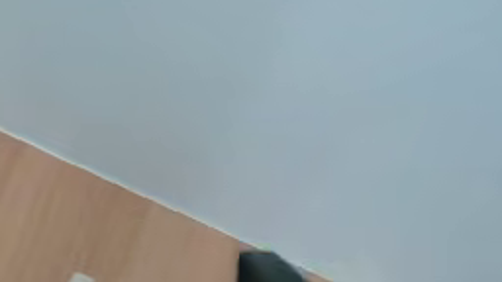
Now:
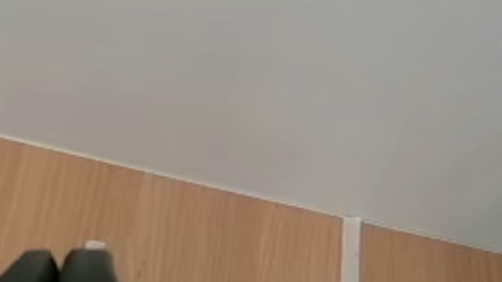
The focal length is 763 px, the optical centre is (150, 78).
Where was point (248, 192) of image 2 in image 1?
[262, 245]
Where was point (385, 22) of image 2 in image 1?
[486, 132]
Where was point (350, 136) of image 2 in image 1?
[398, 225]
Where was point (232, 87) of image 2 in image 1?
[277, 149]
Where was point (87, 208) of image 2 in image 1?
[81, 232]
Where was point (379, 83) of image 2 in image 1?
[453, 187]
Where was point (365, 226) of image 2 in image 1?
out of view
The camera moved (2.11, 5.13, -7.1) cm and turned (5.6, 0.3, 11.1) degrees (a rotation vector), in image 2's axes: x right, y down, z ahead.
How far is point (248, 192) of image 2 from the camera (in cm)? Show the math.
In image 1: (262, 245)
Lens distortion: small
With the camera's turn undone = (262, 245) rotated by (-5.6, -0.3, -11.1) degrees = (299, 299)
Parallax in y = 299 - 192 = 107 px
Pixels from centre = 299 - 78 = 221 px
Depth = (focal length · move down - pixels from centre · move ahead) / parallax = (763 · 5.13 - 221 · (-7.1)) / 107 = (3914.19 - (-1569.1)) / 107 = 5483.29 / 107 = 51.2 cm
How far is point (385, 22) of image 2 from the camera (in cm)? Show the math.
In image 1: (486, 132)
Lens distortion: small
With the camera's turn undone = (486, 132) rotated by (-5.6, -0.3, -11.1) degrees = (495, 141)
Parallax in y = 141 - 22 = 119 px
Pixels from centre = 141 - 78 = 63 px
Depth = (focal length · move down - pixels from centre · move ahead) / parallax = (763 · 5.13 - 63 · (-7.1)) / 119 = (3914.19 - (-447.3)) / 119 = 4361.49 / 119 = 36.7 cm
